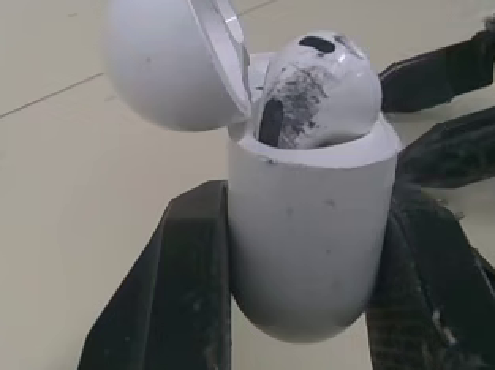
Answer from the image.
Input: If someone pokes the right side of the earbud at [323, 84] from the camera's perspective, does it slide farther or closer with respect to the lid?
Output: Closer
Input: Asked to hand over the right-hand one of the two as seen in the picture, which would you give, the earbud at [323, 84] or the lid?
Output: The earbud
